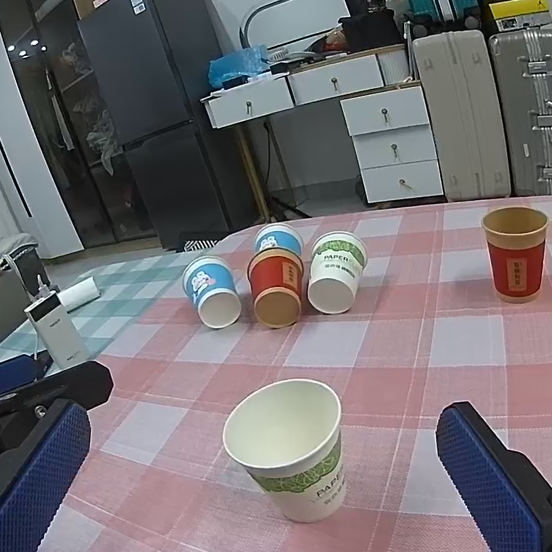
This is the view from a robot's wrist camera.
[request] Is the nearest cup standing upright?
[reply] Yes, it's upright
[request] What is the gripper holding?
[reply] Nothing, it's empty
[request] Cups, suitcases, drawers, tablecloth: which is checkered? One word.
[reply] Tablecloth
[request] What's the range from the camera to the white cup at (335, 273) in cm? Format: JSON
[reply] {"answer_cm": 46.8}
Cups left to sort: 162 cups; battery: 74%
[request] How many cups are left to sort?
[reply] 162 cups
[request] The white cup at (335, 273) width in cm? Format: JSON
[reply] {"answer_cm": 6.1}
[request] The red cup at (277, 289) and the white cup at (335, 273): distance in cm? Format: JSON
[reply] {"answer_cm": 6.9}
